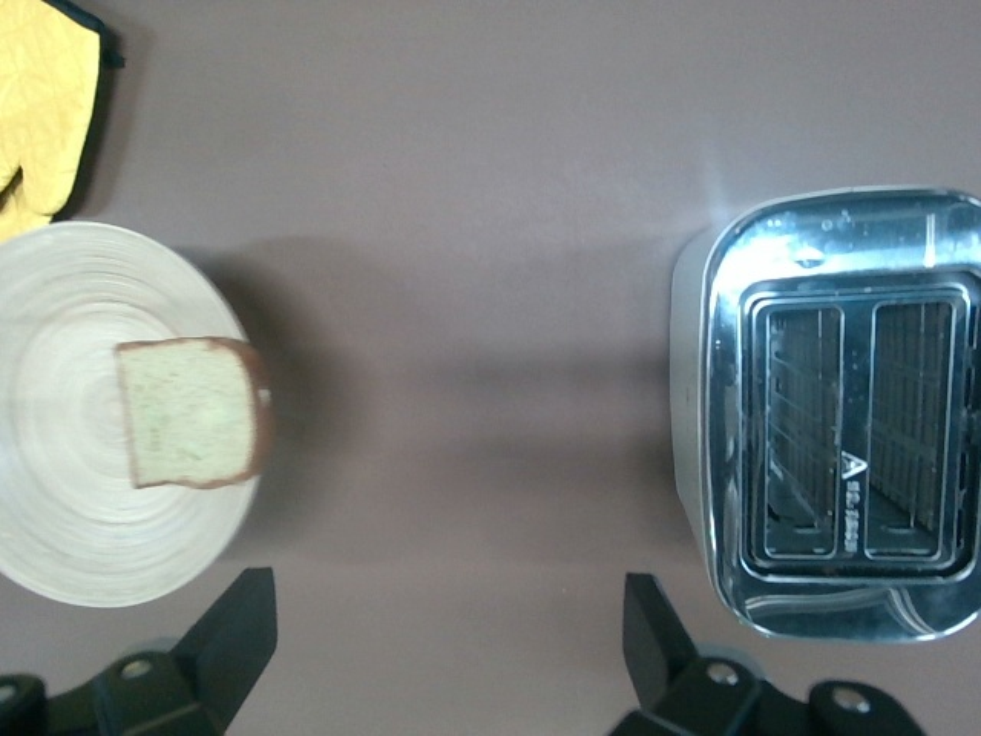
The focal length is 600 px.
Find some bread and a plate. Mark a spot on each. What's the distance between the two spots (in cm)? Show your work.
Bread: at (195, 391), depth: about 43.8 cm
Plate: at (86, 540), depth: about 54.0 cm
Difference across the image: about 20.8 cm
Depth difference = 54.0 - 43.8 = 10.2 cm
Straight-line distance = sqrt(difference across the image^2 + depth difference^2) = sqrt(20.8^2 + 10.2^2) = 23.2 cm
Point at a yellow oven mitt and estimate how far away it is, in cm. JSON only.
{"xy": [49, 52], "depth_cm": 53.0}
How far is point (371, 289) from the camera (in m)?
0.536
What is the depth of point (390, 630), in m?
0.585
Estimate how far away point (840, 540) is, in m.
0.325
